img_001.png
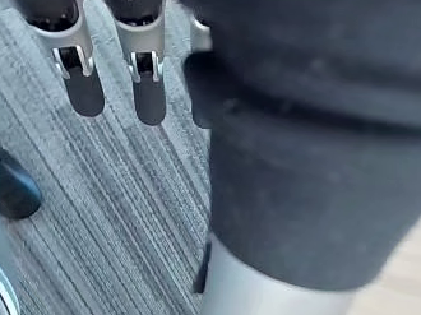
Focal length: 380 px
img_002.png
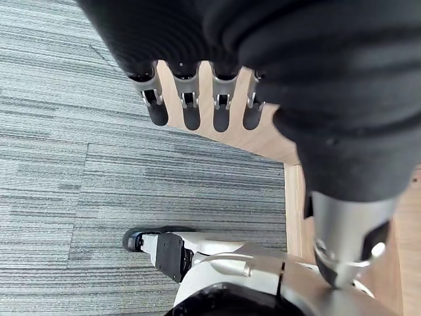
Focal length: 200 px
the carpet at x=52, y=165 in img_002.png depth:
0.500 m
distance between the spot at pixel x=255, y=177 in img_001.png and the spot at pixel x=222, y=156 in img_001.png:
0.006 m
